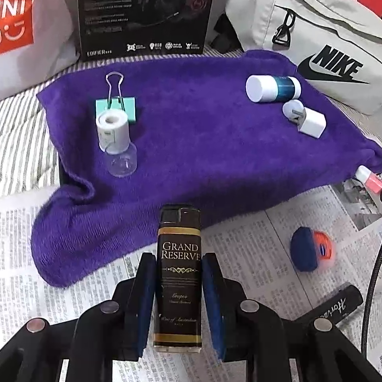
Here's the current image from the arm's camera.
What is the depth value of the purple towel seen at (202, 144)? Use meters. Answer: I'd say 0.234 meters.
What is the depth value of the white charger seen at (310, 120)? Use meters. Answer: I'd say 0.259 meters.
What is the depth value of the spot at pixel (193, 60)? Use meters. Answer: I'd say 0.288 meters.
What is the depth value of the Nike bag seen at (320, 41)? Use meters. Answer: I'd say 0.297 meters.
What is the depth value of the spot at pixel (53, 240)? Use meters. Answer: I'd say 0.128 meters.
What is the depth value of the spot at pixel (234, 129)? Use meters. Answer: I'd say 0.257 meters.
